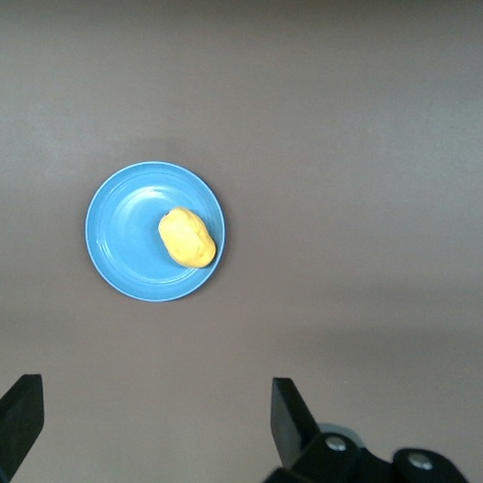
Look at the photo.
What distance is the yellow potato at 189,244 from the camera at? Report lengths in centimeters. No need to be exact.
52 cm

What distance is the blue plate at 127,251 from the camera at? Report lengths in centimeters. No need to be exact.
57 cm

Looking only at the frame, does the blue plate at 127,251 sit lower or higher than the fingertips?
higher

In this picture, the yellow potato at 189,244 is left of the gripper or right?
right

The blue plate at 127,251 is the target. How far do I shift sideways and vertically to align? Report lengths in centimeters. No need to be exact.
left 7 cm, up 0 cm

